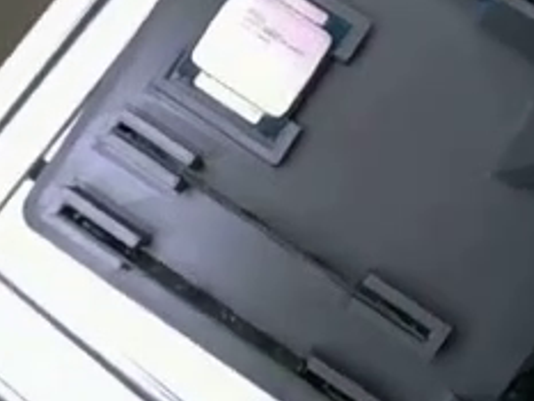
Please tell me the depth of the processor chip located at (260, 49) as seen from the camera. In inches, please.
13 in
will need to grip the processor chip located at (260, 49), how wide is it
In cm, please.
4 cm
